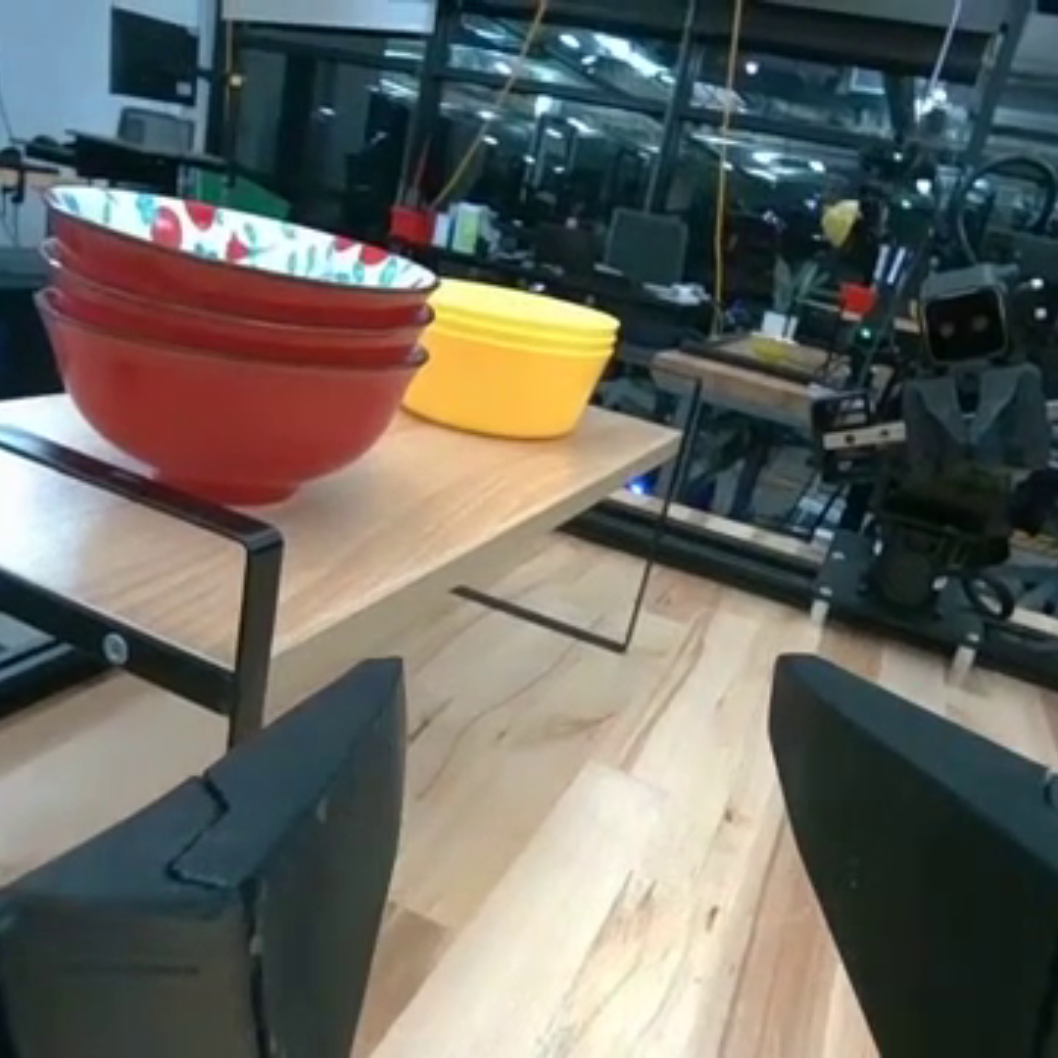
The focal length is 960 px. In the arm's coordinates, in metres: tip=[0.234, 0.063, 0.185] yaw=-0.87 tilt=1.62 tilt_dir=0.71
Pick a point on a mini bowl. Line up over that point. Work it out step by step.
Mini bowl: pixel (242, 427)
Where the gripper would land: below the image
Gap right in the image: about -0.085 m
Gap up in the image: about 0.162 m
Image right, in the arm's axes = (cos(yaw), sin(yaw)) = (cos(-0.87), sin(-0.87)) = (0.645, -0.764)
Image up, in the arm's axes = (-sin(yaw), cos(yaw)) = (0.764, 0.645)
Move = gap right * image right + gap up * image up = -0.085 * (0.645, -0.764) + 0.162 * (0.764, 0.645) = (0.069, 0.169) m
Target = tip + move = (0.234, 0.063) + (0.069, 0.169) = (0.303, 0.232) m
Distance to move = sqrt(0.069^2 + 0.169^2) = 0.183 m
Already lined up (within 0.02 m)? 0.183 >= 0.02, so no
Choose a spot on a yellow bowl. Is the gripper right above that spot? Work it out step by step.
Yellow bowl: pixel (495, 386)
Where the gripper would land: below the image
Gap right in the image: about -0.018 m
Gap up in the image: about 0.343 m
Image right, in the arm's axes = (cos(yaw), sin(yaw)) = (cos(-0.87), sin(-0.87)) = (0.645, -0.764)
Image up, in the arm's axes = (-sin(yaw), cos(yaw)) = (0.764, 0.645)
Move = gap right * image right + gap up * image up = -0.018 * (0.645, -0.764) + 0.343 * (0.764, 0.645) = (0.250, 0.235) m
Target = tip + move = (0.234, 0.063) + (0.250, 0.235) = (0.484, 0.298) m
Distance to move = sqrt(0.250^2 + 0.235^2) = 0.343 m
Lined up (within 0.02 m)? 0.343 >= 0.02, so no
